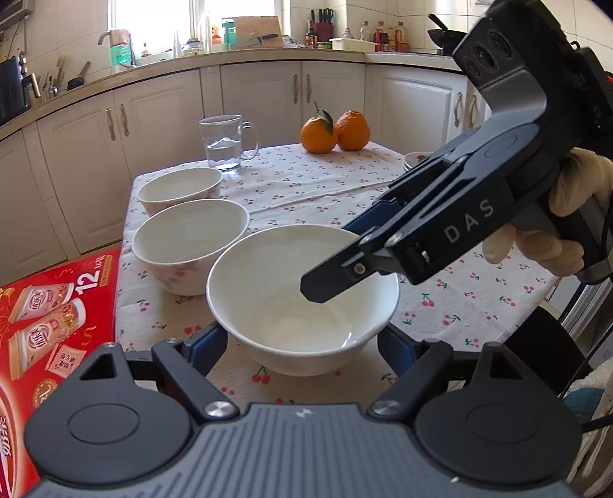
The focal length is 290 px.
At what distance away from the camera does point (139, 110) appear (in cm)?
89.9

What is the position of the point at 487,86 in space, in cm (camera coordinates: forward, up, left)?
(11.4, 9.7, -10.3)

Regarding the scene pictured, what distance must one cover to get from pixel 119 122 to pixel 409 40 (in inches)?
67.83

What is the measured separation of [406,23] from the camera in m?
1.295

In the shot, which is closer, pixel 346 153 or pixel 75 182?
pixel 346 153

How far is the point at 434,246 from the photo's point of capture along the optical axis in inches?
3.47

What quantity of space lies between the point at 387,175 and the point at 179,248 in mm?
371

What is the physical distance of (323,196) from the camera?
39.5 cm

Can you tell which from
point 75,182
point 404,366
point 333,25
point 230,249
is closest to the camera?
point 404,366

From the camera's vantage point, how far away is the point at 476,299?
22.8cm

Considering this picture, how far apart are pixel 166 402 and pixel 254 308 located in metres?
0.122

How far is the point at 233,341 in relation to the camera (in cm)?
20.2

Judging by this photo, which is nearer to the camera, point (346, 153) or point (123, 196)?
point (346, 153)

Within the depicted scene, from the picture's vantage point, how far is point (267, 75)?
42.04 inches

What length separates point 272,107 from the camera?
116.8 centimetres

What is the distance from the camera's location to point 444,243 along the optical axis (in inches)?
3.42

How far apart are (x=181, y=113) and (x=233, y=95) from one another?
0.771 ft

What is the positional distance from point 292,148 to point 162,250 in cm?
44.7

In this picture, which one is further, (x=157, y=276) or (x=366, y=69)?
(x=366, y=69)

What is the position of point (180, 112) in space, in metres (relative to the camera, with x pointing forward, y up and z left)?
(0.991, 0.601, 0.510)

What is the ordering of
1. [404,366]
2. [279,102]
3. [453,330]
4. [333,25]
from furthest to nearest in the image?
[333,25]
[279,102]
[453,330]
[404,366]

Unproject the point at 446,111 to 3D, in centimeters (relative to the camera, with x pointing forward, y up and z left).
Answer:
(93.6, 58.6, -57.3)
